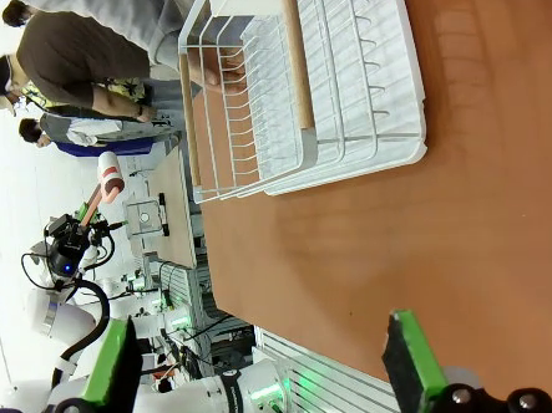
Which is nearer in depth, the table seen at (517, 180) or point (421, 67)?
The table seen at (517, 180).
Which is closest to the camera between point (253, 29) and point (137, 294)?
Point (253, 29).
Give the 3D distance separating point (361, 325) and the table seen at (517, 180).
Around 325 mm.
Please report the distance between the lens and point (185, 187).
Around 1914 mm.
